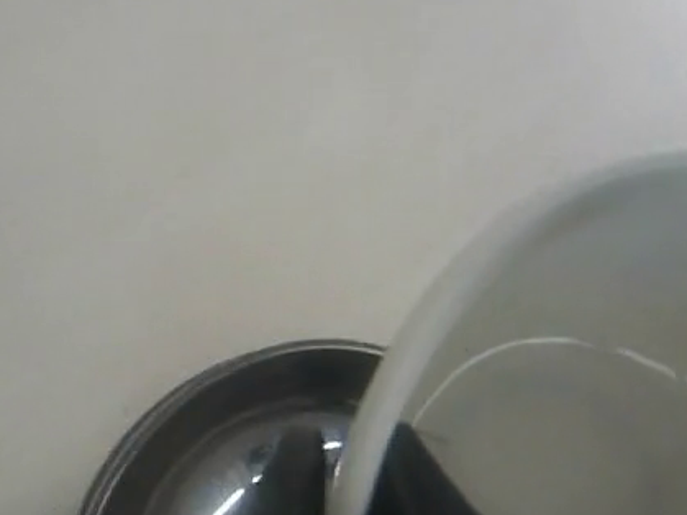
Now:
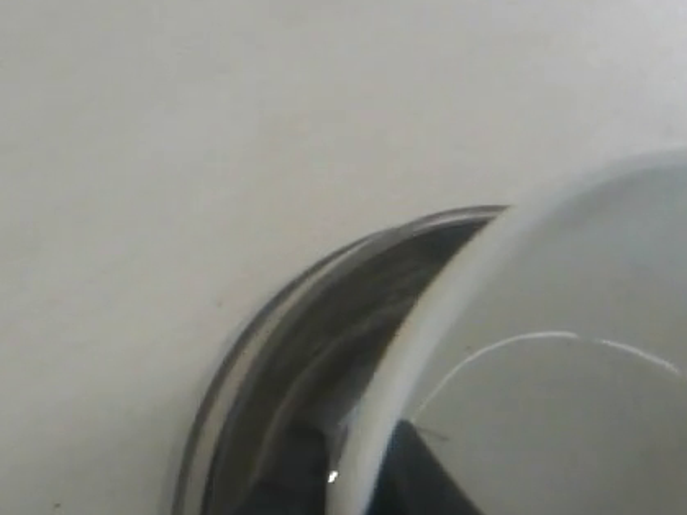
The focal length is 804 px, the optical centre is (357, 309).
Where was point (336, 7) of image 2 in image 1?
[216, 154]
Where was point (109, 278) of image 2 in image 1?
[33, 398]
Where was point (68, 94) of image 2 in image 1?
out of view
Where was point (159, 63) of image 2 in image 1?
[68, 218]
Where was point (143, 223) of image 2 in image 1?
[60, 350]
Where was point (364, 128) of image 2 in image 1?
[245, 251]
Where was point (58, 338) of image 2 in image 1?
out of view
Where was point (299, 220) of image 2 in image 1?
[191, 333]
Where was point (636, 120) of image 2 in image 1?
[485, 217]
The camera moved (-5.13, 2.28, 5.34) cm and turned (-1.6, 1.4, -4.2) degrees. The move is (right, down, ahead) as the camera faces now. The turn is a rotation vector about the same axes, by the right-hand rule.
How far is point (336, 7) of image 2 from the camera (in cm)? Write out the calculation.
In image 1: (216, 154)
Lens distortion: small
Corrected for the turn = (216, 154) rotated by (1.6, -1.4, 4.2) degrees = (207, 119)
Shift in x = 207 − 336 = -129 px
Pixels from centre = 207 − 357 = -150 px
Depth = (focal length × move right − pixels from centre × move ahead) / shift = (804 × (-5.13) − (-150) × 5.34) / (-129) = (-4124.52 − (-801)) / (-129) = -3323.52 / (-129) = 25.8 cm
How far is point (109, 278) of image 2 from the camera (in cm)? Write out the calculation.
In image 1: (33, 398)
Lens distortion: small
Corrected for the turn = (33, 398) rotated by (1.6, -1.4, 4.2) degrees = (6, 351)
Shift in x = 6 − 109 = -103 px
Pixels from centre = 6 − 357 = -351 px
Depth = (focal length × move right − pixels from centre × move ahead) / shift = (804 × (-5.13) − (-351) × 5.34) / (-103) = (-4124.52 − (-1874.34)) / (-103) = -2250.18 / (-103) = 21.8 cm
